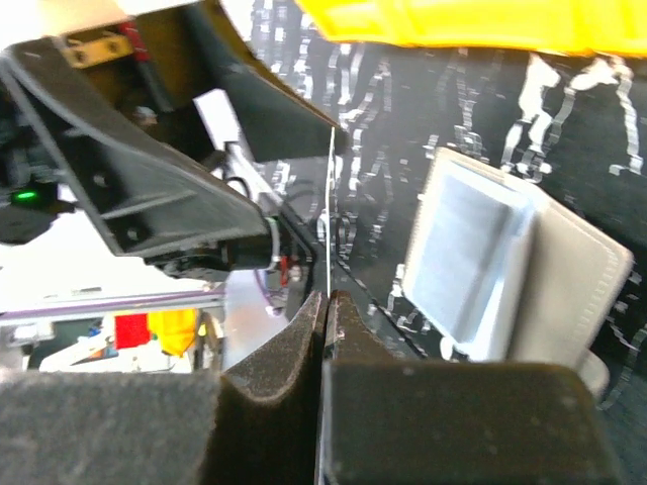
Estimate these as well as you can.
Estimate how far from the lens the spot at (x=287, y=43) is.

524 mm.

Which of the spot at (x=368, y=355) and the spot at (x=540, y=106) is at the front, depth-wise?

The spot at (x=368, y=355).

Can you estimate how far the spot at (x=565, y=283) is from the spot at (x=368, y=355)?

149 mm.

